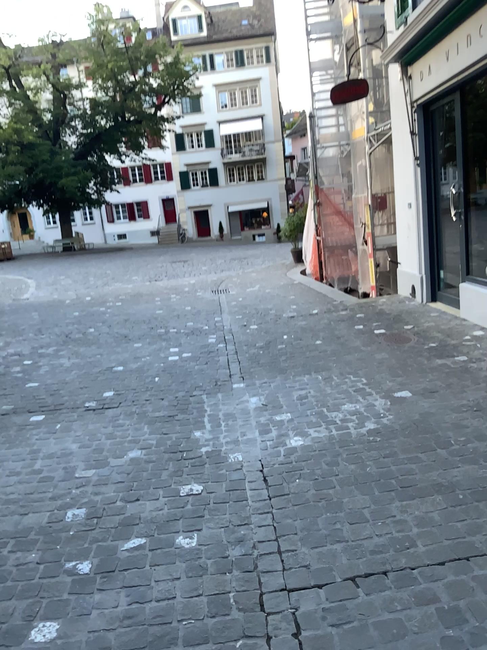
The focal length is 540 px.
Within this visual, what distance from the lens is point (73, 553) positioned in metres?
2.27

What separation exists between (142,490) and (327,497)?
0.94 metres

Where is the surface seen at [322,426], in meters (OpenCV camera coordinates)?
(0.49, 0.67, 3.34)

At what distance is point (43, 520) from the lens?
256 centimetres

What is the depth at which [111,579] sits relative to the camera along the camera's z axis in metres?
2.09

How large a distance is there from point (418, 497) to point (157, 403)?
2194mm

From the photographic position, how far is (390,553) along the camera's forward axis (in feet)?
6.74

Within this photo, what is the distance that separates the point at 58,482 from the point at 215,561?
120 cm

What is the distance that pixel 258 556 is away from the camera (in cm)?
216

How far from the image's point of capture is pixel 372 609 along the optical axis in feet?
5.83

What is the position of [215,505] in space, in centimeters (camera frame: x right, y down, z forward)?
(-13, 89, 256)

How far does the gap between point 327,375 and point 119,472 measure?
1.92 m

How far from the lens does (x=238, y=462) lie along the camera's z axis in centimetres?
300

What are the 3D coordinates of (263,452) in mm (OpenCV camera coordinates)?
(123, 769, 3096)

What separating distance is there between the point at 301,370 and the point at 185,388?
3.21 ft

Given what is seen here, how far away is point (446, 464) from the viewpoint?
2646 millimetres

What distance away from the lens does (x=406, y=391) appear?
3.70 metres
